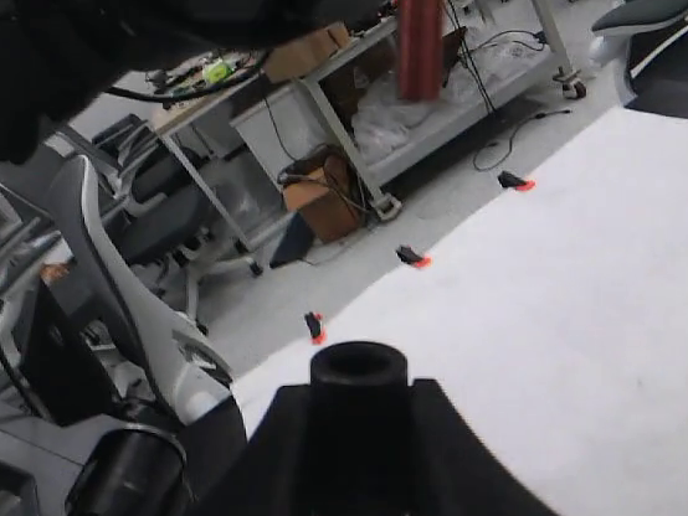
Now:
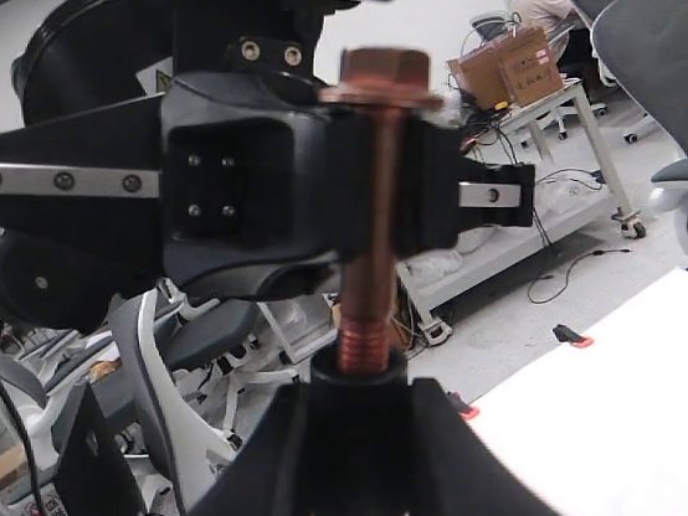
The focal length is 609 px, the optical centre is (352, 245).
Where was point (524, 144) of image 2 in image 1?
[466, 9]
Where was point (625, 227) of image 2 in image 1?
[566, 88]
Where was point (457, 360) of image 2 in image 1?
[409, 232]
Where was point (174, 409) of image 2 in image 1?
[136, 296]
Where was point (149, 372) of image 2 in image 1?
[104, 261]
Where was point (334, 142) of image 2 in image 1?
moved
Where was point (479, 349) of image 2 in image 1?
[430, 219]
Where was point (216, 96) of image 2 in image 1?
out of view
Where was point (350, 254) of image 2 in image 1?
moved
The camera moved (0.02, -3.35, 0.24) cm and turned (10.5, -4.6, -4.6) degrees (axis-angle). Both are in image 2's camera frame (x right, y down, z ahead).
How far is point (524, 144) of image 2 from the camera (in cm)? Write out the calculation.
Same point in image 1: (466, 9)
Lens distortion: small
With the camera's turn undone = (466, 9) rotated by (-10.5, 4.6, 4.6) degrees = (524, 138)
Disparity in y = 138 - 144 = -6 px, too small to triangulate
Estimated depth ≈ 360.5 cm
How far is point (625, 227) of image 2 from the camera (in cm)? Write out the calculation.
Same point in image 1: (566, 88)
Lens distortion: small
With the camera's turn undone = (566, 88) rotated by (-10.5, 4.6, 4.6) degrees = (624, 219)
Disparity in y = 219 - 227 = -8 px, too small to triangulate
Estimated depth ≈ 271.1 cm
